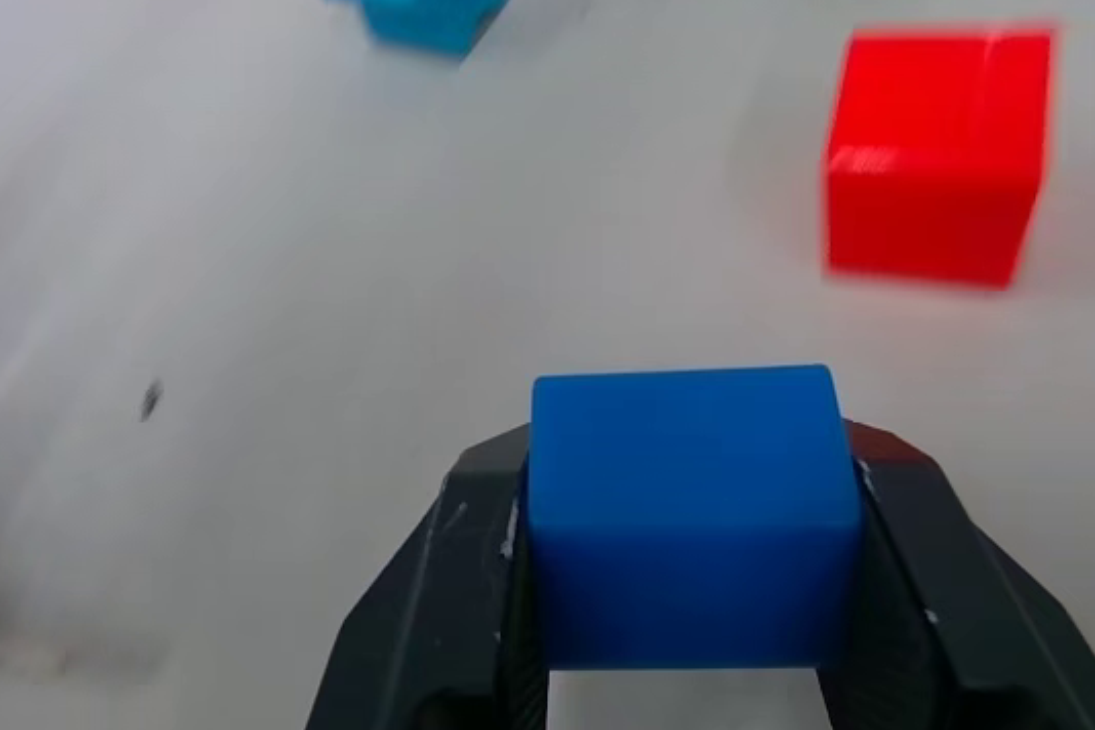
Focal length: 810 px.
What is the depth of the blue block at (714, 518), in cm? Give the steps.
Real size ≈ 2.9 cm
Edges: (530, 526), (858, 513)
Size in pixels = √((858 − 530)² + (526 − 513)²) = 328 px
Distance from the camera = focal length × real size / size in pixels = 810 × 2.9 / 328 = 7.2 cm
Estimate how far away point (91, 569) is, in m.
0.150
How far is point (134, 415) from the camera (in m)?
0.168
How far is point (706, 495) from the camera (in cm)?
7.1
